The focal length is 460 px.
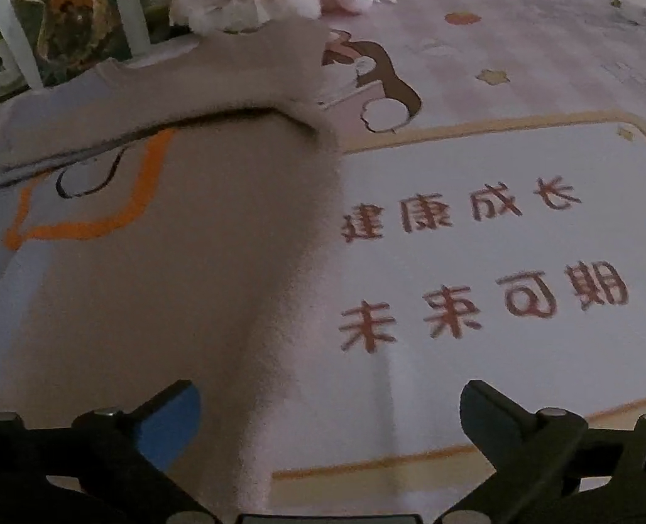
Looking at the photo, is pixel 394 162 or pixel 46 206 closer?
pixel 394 162

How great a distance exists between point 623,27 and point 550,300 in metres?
0.379

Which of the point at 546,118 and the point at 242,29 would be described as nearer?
the point at 546,118

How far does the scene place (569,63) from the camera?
321mm

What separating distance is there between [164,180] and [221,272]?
3.89 inches

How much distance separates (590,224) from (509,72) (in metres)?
0.170

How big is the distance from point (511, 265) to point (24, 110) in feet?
1.626

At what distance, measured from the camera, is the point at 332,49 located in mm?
396

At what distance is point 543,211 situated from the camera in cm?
22.1

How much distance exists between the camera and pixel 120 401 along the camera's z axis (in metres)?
0.185

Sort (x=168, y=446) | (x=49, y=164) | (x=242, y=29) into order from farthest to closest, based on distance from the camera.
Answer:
(x=242, y=29), (x=49, y=164), (x=168, y=446)

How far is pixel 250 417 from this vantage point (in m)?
0.171

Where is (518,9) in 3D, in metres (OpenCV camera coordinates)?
(0.205, -0.267, 0.412)

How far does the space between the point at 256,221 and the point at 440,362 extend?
12.0 cm

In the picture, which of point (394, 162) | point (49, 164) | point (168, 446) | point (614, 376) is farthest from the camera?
point (49, 164)

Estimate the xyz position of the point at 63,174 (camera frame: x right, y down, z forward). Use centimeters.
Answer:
(-20.1, -6.9, 31.9)

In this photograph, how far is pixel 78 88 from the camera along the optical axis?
16.74 inches

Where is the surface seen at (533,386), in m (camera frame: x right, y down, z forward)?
(0.081, 0.048, 0.163)

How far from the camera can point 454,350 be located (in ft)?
0.594

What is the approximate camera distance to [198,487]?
156 millimetres

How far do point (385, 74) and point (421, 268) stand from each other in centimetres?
19.9

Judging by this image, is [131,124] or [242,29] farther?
[242,29]

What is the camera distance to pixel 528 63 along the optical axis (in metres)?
0.329
